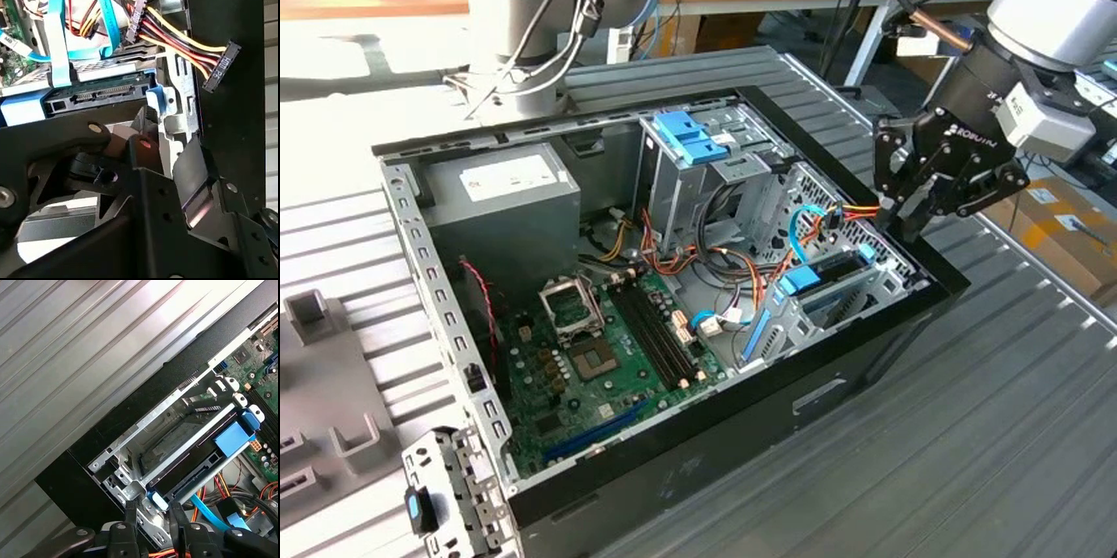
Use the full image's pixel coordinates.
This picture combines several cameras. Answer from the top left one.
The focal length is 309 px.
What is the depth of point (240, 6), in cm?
14.3
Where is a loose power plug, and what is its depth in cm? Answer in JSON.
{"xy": [220, 66], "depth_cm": 14.2}
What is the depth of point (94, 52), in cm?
24.1
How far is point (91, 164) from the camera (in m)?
0.111
